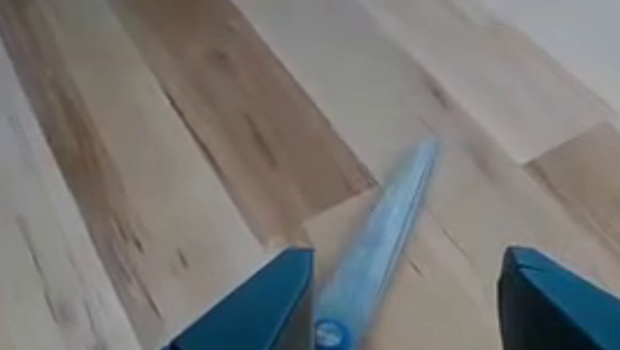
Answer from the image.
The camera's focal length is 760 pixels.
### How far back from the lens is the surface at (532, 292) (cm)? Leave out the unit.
9.1

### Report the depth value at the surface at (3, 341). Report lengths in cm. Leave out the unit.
21.9

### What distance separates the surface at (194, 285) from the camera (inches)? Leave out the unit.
8.9

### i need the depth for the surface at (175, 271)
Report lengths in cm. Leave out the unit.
23.0

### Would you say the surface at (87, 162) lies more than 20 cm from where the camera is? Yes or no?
yes

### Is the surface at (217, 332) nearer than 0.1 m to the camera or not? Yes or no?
yes

